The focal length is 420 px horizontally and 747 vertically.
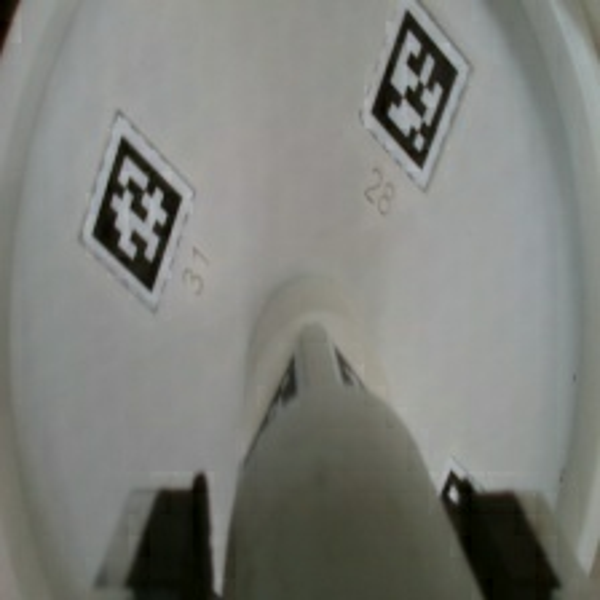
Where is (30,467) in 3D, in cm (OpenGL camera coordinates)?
(-8.4, -3.0, -13.1)

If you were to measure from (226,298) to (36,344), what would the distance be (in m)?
0.06

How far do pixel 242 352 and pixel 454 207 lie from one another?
7.3 centimetres

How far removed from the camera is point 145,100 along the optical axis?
123mm

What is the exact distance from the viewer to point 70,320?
0.422 feet

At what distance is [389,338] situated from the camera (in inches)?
5.50

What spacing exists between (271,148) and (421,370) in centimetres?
6.5

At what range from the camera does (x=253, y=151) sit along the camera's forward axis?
12.7 centimetres

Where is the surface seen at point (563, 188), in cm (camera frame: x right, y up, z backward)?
(8.3, 1.9, -13.6)

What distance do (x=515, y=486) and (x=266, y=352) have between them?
0.09 m

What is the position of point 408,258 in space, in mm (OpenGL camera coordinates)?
(34, 7, -137)

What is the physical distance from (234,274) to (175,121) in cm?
3.1

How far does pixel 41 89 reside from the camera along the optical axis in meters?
0.12

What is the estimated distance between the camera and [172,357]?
0.13 metres

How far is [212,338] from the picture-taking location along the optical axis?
0.440 ft

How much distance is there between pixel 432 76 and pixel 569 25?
3.7 cm

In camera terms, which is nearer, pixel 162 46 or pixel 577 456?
pixel 162 46

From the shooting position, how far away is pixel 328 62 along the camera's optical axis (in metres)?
0.13

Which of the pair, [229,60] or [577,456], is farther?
[577,456]

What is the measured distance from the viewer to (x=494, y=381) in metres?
0.14
